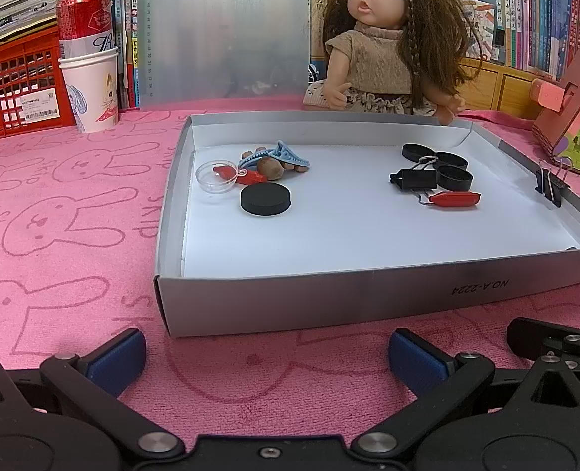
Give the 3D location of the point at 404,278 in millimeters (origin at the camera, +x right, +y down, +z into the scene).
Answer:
(50, 18, 155)

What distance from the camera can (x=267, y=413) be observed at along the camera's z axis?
0.131 m

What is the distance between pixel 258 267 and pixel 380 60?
1.023 feet

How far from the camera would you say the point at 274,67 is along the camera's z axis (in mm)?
462

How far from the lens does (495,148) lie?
1.097 ft

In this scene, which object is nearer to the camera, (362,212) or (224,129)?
(362,212)

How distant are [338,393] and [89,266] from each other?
0.154 meters

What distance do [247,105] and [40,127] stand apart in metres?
0.299

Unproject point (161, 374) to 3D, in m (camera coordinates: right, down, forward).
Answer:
(-0.054, 0.058, 0.142)

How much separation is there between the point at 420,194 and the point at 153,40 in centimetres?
38.8

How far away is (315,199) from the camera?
0.263m

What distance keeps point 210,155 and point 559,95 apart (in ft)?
1.453

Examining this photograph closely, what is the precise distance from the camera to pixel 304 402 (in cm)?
13.6

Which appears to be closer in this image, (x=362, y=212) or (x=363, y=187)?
(x=362, y=212)

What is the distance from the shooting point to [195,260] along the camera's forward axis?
0.663 feet

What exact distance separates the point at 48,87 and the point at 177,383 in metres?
0.469

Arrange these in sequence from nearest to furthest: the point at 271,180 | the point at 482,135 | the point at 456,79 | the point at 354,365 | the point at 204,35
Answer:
the point at 354,365
the point at 271,180
the point at 482,135
the point at 456,79
the point at 204,35

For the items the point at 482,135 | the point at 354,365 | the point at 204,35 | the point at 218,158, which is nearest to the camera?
the point at 354,365

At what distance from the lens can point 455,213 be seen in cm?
25.7

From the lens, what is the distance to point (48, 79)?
398 mm

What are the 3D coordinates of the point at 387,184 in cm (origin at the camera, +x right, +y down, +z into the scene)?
(7.8, -4.1, 28.9)

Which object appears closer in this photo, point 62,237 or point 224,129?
point 62,237

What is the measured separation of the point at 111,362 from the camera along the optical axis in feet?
0.353
